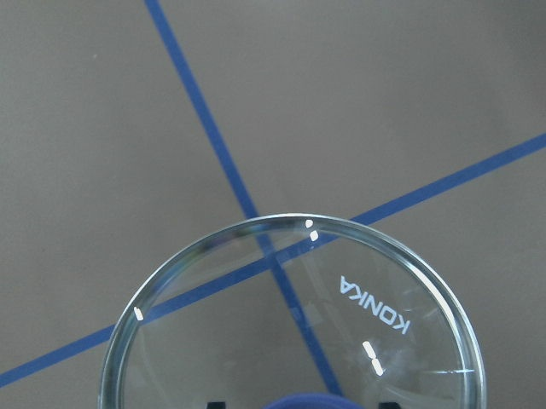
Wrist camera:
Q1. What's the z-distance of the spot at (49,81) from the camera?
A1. about 317 mm

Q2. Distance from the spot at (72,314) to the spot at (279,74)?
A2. about 255 mm

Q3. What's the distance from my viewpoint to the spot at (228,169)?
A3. about 312 mm

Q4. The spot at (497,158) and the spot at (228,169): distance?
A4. about 208 mm

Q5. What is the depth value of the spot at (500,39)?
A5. about 299 mm

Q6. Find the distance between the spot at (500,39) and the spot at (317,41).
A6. about 138 mm

